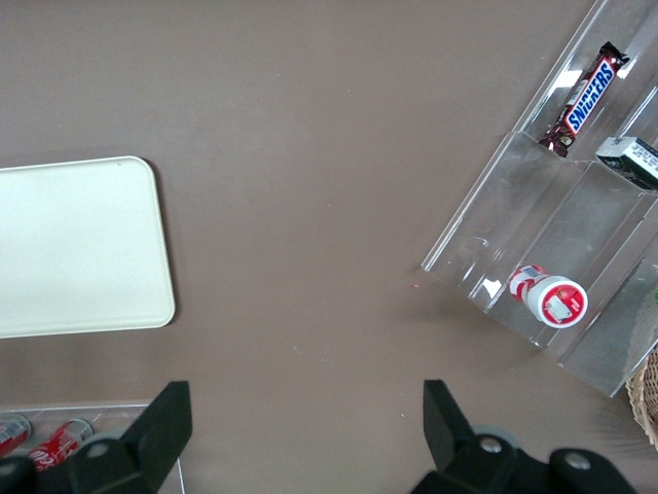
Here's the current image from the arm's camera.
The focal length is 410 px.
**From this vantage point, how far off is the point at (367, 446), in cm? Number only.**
64.3

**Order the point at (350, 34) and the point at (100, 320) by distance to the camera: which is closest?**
point at (350, 34)

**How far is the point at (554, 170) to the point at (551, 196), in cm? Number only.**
3.5

